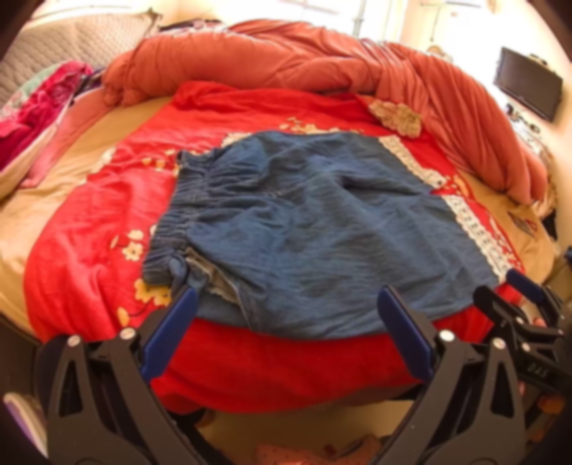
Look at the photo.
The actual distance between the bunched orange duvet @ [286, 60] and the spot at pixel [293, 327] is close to 0.681 m.
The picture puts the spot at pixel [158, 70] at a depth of 0.495 m.
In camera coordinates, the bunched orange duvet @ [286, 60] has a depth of 0.519 m.
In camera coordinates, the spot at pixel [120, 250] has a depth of 0.181 m.
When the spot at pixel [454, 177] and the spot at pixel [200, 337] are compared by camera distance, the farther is the spot at pixel [454, 177].
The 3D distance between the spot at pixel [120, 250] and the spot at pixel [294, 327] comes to 0.187 m.
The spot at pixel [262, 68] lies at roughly 0.515 m from the camera.
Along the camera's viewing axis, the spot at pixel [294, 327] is 0.153 m out.
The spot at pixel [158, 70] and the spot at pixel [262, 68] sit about 0.353 m from each other.
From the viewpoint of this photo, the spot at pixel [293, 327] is 0.153 m away.
